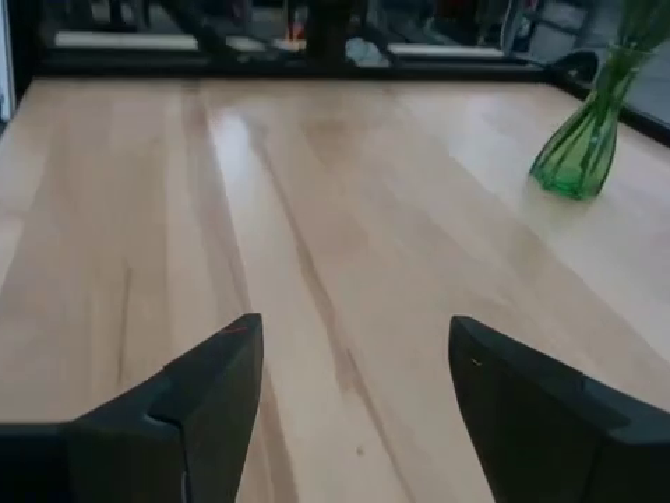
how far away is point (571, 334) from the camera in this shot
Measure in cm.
Relative to the camera, point (571, 334) sits at a depth of 28.5 cm.
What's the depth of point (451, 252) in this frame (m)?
In this image, the depth of point (451, 252) is roughly 0.337 m.
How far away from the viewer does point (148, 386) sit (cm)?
The depth of point (148, 386) is 6.7 cm.
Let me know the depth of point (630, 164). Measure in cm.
Point (630, 164) has a depth from the camera of 50.9 cm.
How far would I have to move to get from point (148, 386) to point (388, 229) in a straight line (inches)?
Measured point to point, point (148, 386) and point (388, 229) are 11.6 in apart.
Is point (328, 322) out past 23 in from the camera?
No
